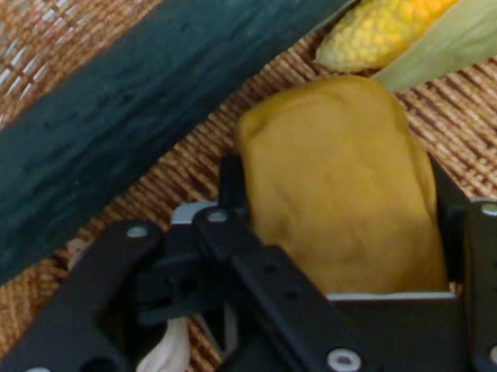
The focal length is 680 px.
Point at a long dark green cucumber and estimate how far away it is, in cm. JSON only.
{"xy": [18, 196], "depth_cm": 17.4}
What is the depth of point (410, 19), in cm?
21.0
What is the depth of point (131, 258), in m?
0.13
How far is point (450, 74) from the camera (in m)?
0.23
